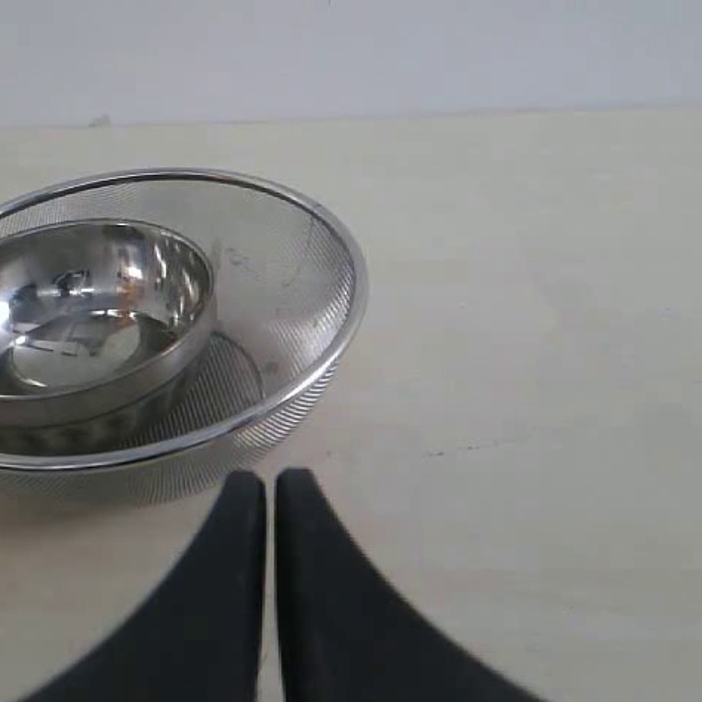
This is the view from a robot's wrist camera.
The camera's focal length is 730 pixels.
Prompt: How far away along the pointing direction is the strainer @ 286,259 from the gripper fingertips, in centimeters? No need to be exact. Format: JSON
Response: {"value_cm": 25}

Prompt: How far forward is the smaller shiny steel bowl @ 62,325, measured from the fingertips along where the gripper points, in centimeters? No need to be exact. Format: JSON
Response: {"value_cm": 21}

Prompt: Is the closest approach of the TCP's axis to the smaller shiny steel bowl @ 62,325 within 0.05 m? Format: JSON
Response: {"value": false}

